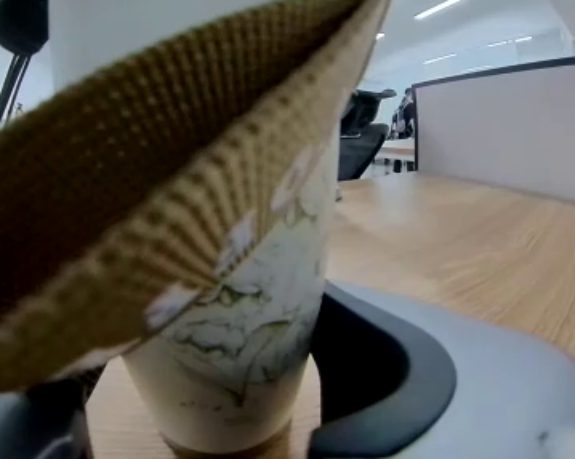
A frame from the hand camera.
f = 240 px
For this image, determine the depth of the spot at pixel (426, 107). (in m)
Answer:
0.607
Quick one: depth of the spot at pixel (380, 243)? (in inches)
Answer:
10.9
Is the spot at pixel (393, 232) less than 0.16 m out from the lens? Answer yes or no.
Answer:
no
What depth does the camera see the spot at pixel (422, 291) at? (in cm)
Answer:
19.7
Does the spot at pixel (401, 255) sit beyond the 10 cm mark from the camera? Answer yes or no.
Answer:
yes
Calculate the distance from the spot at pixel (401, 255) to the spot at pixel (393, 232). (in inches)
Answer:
2.3
